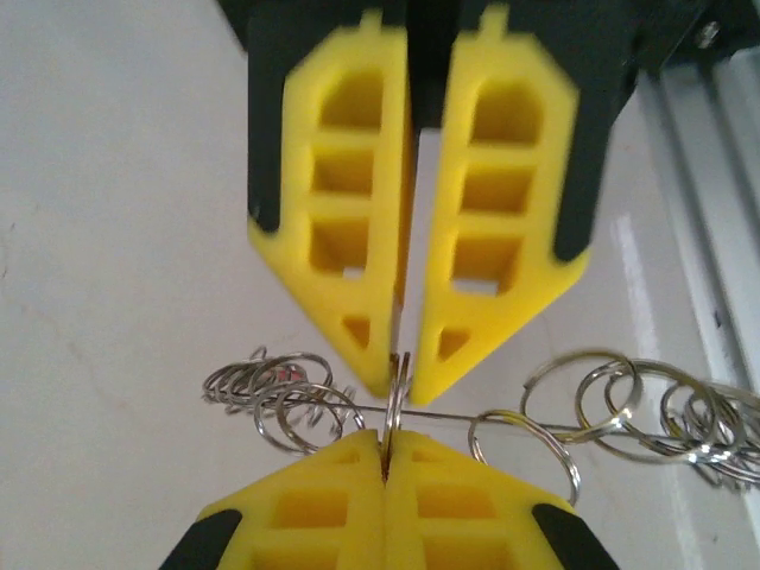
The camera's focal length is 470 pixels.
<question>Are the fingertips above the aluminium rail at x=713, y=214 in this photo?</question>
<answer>no</answer>
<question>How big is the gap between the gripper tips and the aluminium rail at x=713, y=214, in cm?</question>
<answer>27.7</answer>
